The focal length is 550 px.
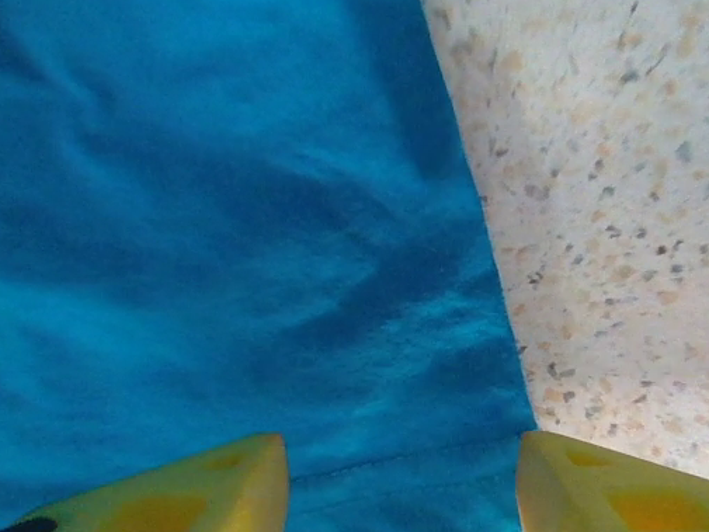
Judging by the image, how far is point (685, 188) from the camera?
9.8cm

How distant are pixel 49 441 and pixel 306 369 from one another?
2.18 inches

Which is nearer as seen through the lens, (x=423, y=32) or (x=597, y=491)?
(x=597, y=491)

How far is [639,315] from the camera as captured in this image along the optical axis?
0.103 meters

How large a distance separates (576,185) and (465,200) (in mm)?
21

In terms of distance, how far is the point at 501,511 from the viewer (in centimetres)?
11.1

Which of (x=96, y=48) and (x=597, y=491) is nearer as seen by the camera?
(x=597, y=491)

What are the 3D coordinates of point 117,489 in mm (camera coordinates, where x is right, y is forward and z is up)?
(-31, 74, -29)

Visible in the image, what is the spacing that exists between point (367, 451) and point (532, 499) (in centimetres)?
3.7

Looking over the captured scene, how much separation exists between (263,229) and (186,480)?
46mm

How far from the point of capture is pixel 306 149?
0.101 m

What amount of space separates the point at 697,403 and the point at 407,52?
0.291 feet

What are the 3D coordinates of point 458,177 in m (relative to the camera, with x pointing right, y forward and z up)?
(0.019, 0.100, 0.016)

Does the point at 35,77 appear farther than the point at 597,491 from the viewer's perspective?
Yes

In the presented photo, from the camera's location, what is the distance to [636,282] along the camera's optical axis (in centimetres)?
10.2

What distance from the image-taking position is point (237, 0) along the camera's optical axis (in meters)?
0.099

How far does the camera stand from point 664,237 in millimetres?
100

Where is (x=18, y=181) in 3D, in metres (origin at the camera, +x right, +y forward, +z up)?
(-0.063, 0.107, 0.016)

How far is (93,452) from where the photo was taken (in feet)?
0.381

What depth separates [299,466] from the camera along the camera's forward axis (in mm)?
113
